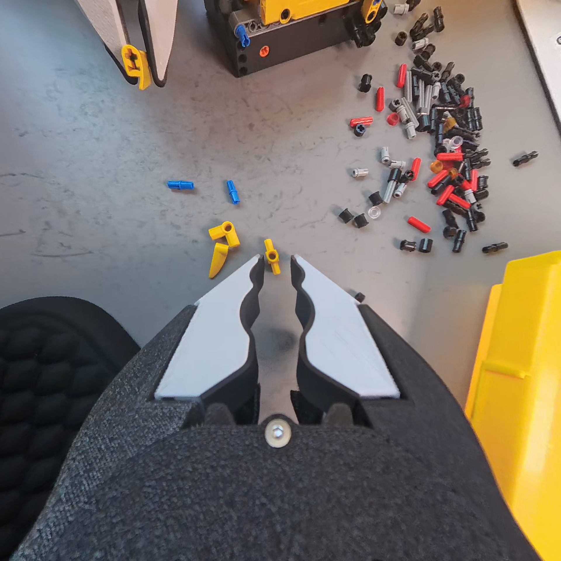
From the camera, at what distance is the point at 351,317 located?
8.9cm

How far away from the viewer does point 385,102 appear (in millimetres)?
174

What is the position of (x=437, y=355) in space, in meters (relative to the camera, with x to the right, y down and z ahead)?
(0.108, 0.051, 0.162)

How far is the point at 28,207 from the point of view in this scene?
147 millimetres

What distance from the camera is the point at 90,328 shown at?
0.13 metres

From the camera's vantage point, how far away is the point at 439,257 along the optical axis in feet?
0.55

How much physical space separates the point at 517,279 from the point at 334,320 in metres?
0.12

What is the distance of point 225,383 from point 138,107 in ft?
0.62

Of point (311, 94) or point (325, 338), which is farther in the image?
point (311, 94)

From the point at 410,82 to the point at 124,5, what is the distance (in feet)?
0.68

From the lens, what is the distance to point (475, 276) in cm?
16.9

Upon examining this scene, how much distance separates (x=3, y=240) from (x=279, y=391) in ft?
0.64

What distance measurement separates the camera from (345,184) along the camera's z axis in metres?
0.17

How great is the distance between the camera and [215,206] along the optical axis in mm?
157

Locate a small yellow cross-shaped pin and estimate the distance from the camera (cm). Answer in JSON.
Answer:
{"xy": [271, 256], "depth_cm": 15.4}

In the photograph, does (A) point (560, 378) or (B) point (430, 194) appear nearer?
(A) point (560, 378)

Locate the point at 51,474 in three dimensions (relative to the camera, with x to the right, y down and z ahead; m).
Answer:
(-0.116, 0.099, 0.119)

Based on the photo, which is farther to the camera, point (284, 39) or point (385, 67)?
point (385, 67)
